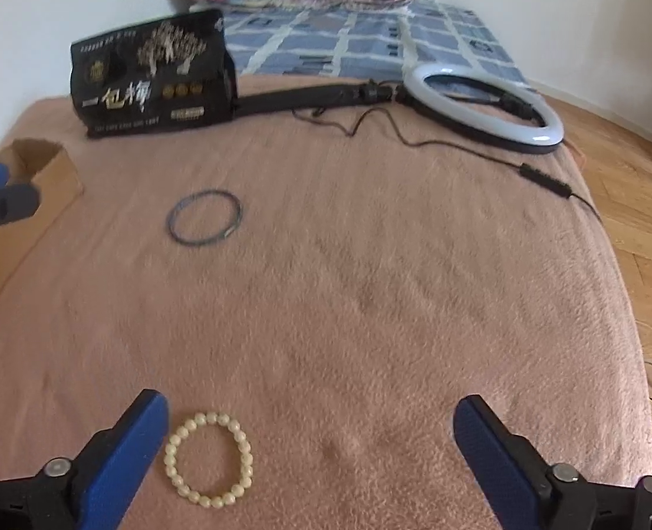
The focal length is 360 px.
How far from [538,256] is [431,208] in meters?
0.112

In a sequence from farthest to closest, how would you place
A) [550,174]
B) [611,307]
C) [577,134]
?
1. [577,134]
2. [550,174]
3. [611,307]

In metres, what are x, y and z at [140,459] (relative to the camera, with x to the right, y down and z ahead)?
(-0.051, 0.053, 0.080)

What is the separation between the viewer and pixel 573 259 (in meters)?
0.297

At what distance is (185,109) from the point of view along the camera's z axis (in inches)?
16.25

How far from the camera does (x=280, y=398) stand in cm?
22.0

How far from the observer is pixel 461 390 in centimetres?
22.2

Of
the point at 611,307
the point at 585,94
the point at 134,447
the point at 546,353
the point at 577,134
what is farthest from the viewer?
the point at 585,94

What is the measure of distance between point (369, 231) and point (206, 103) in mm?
276

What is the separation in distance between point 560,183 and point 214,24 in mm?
452

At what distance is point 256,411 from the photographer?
215 millimetres

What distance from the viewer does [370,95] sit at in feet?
1.467

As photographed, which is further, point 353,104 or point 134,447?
point 353,104

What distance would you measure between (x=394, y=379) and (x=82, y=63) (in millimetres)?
541

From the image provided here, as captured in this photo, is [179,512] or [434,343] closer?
[179,512]

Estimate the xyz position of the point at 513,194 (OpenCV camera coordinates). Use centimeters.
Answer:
(20.3, -7.8, 35.0)

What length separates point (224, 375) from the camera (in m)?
0.229

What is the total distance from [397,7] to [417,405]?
110.7cm

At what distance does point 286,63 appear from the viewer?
59.4 cm

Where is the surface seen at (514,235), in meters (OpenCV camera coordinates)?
(0.180, -0.030, 0.311)

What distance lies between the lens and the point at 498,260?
0.292 meters

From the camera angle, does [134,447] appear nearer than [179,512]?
Yes

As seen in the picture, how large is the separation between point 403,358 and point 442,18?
3.824ft
